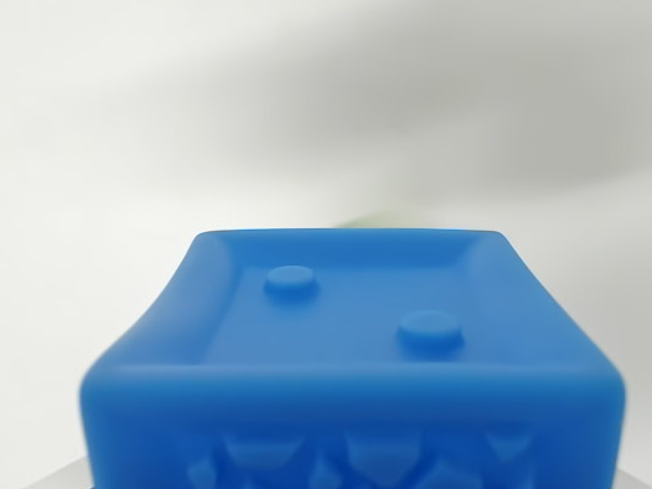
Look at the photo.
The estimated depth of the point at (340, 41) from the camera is 23.5 cm.
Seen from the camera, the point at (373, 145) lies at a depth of 24.6 cm.
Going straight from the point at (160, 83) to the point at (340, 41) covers 7.0 cm.
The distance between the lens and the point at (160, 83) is 24.4 cm.
